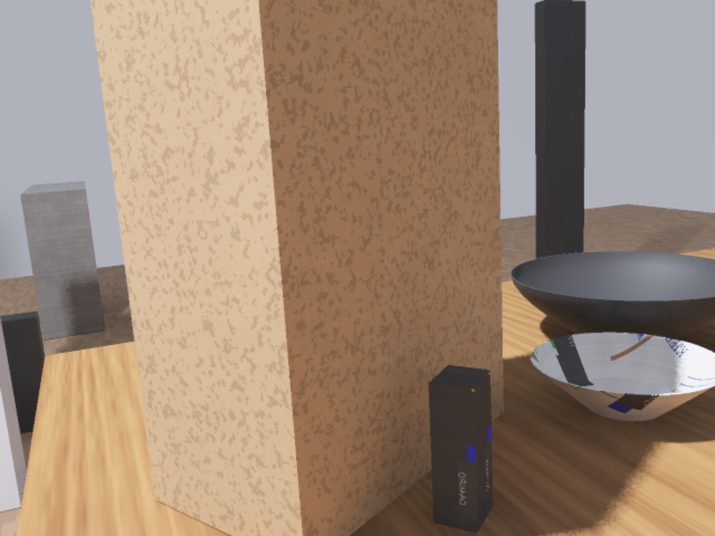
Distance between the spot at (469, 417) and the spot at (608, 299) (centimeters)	21.1 centimeters
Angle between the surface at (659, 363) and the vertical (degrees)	48 degrees
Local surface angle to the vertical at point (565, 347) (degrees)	47 degrees
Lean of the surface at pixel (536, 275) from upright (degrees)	38 degrees
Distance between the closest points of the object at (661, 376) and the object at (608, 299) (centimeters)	1.3 centimeters
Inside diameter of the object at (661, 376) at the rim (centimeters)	10.2 centimeters
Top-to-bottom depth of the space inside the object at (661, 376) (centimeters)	2.1 centimeters
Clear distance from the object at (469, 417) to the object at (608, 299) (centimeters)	18.9 centimeters
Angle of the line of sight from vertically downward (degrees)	78 degrees
